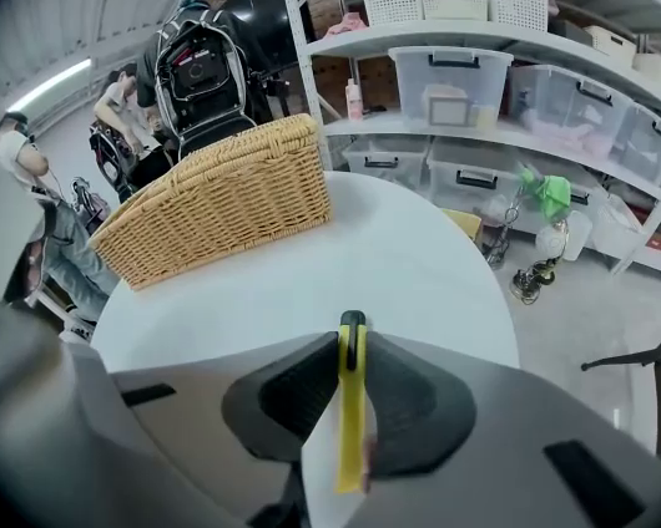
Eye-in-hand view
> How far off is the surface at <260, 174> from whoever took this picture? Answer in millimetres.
149 millimetres
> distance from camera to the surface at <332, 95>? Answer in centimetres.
116.0 centimetres
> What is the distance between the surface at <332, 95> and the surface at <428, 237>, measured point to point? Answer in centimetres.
164.0 centimetres
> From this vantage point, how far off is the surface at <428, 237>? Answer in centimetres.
15.2 centimetres
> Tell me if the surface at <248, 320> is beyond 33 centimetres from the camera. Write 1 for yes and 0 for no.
0
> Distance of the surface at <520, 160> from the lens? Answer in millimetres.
535 millimetres
